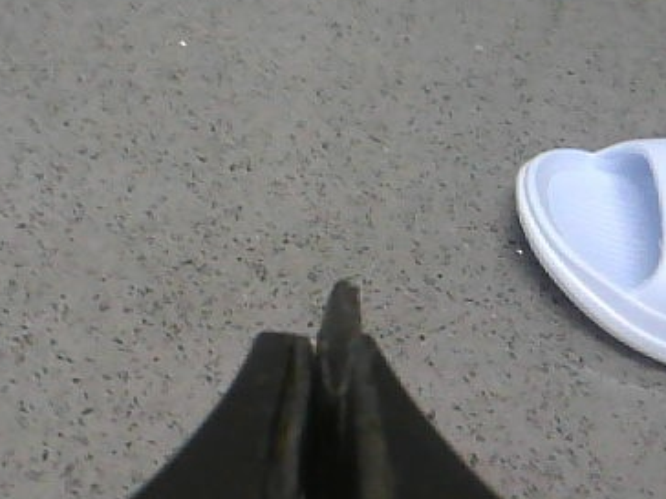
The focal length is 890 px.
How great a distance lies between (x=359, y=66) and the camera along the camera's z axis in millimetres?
449

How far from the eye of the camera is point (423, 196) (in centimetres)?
38.4

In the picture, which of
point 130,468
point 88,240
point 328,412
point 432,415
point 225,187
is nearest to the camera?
point 328,412

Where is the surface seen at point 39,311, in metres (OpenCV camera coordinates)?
(-0.105, 0.022, 0.323)

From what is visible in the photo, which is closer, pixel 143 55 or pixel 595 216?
pixel 595 216

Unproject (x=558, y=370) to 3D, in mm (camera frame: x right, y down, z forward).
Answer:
(81, 43, 327)

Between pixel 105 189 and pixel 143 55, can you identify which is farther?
pixel 143 55

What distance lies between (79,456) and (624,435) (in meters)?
0.179

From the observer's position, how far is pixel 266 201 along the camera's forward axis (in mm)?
373

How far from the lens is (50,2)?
465mm

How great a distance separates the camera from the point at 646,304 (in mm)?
322

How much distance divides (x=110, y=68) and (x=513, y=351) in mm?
234

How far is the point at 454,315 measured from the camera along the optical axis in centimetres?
34.0

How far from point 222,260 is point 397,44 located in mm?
179

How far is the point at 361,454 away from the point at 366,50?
1.269 ft

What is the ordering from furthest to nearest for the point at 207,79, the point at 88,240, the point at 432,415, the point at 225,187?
the point at 207,79
the point at 225,187
the point at 88,240
the point at 432,415

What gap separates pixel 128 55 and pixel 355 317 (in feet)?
1.121

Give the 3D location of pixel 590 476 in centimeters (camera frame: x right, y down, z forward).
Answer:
(8.3, 7.3, 29.8)

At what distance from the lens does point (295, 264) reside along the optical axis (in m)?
0.350

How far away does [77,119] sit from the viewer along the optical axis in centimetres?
40.0

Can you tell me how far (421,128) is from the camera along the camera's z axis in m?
0.417

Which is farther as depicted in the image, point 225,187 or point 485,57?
point 485,57

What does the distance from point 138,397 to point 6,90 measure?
18.5 centimetres
